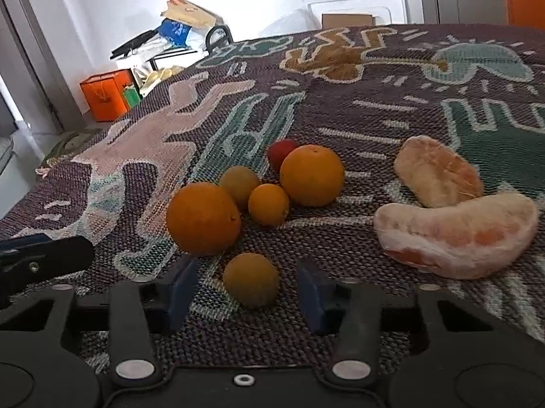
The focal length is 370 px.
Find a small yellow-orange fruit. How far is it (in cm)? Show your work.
Pixel: (252, 279)
Edges: (222, 280), (280, 280)
Size in pixels = 280 − 222 = 58 px
True size ≈ 2.7 cm
Depth = focal length × true size ÷ size in pixels = 370 × 2.7 ÷ 58 = 17.2 cm
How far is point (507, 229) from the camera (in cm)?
13.4
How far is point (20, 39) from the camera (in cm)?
222.8
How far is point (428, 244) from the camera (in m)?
0.150
